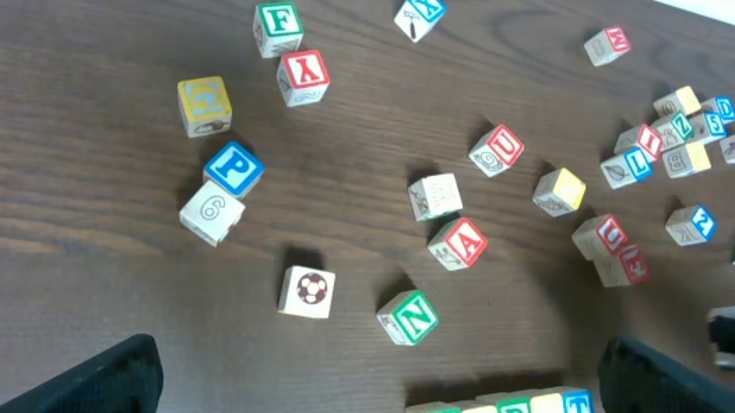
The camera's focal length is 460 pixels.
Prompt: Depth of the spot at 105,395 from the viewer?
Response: The camera is 8.1cm from the spot at 105,395.

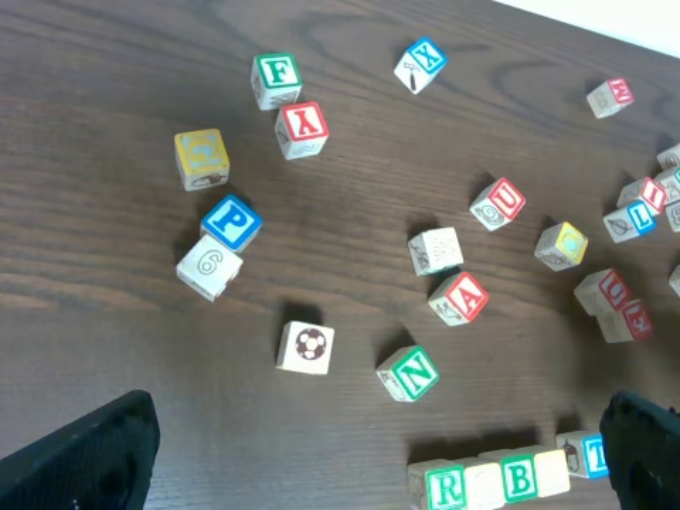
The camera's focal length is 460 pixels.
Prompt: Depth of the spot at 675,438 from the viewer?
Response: The camera is 6.6cm from the spot at 675,438.

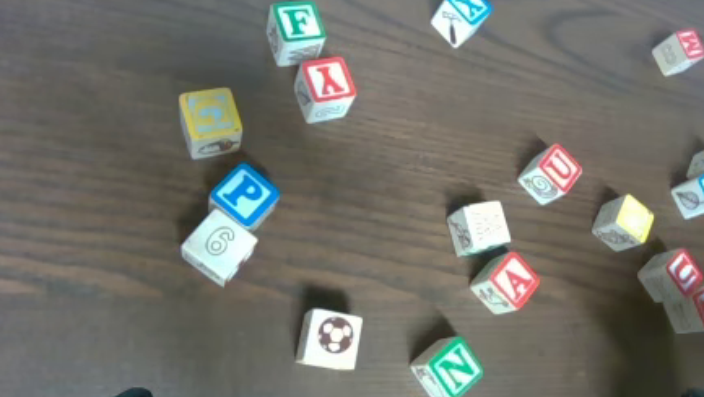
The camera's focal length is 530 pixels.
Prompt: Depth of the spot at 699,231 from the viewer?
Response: The camera is 44.4cm from the spot at 699,231.

